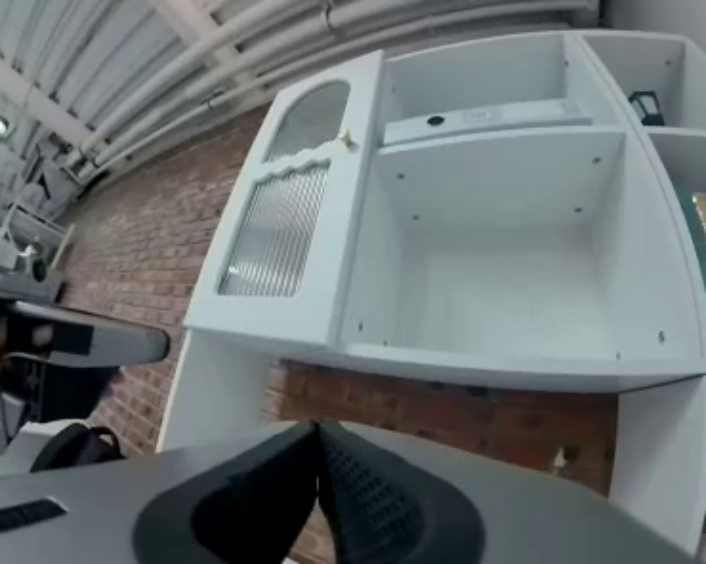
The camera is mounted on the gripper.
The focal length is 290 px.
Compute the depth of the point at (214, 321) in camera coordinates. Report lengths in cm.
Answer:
41.4
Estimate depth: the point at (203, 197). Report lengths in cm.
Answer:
128.8
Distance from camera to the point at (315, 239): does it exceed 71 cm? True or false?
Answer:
false
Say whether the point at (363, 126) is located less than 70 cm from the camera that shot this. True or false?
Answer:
true
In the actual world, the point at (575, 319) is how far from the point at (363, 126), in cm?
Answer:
51.4
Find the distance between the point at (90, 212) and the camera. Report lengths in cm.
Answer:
222.1
